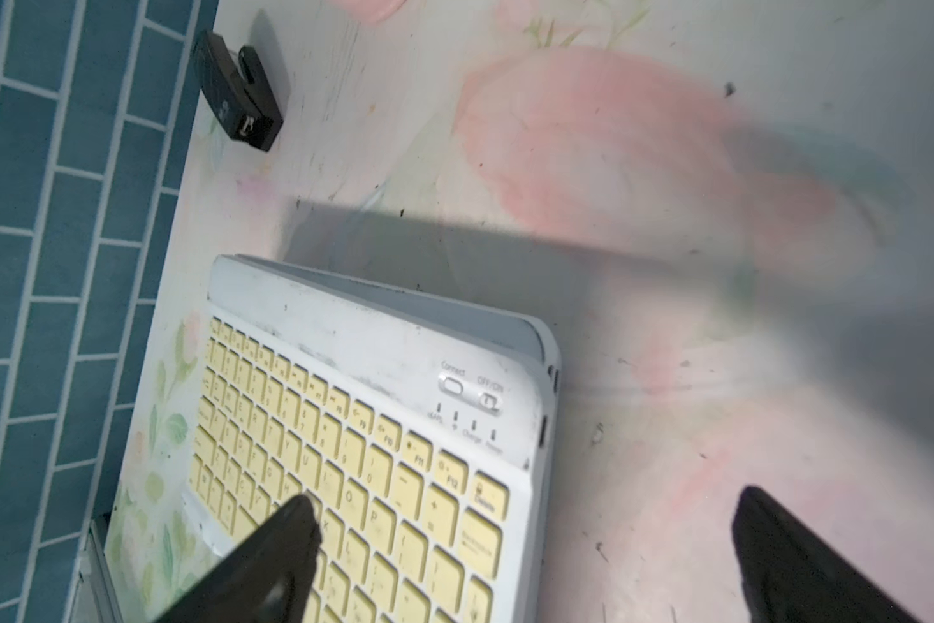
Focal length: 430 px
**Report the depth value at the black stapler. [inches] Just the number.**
12.1

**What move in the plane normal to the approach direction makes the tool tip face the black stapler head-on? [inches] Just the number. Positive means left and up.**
(+7.9, +2.0)

